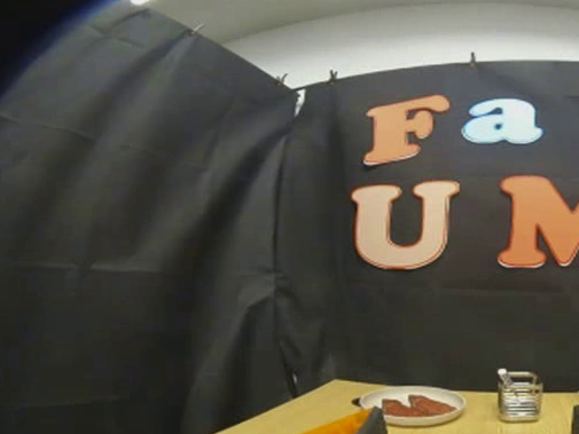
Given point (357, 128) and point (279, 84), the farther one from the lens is point (279, 84).
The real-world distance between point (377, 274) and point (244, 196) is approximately 53 cm.
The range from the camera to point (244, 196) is 124 cm.
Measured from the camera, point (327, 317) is 109 cm away.
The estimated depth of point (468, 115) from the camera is 96 cm.
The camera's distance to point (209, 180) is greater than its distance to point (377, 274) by 15 cm.
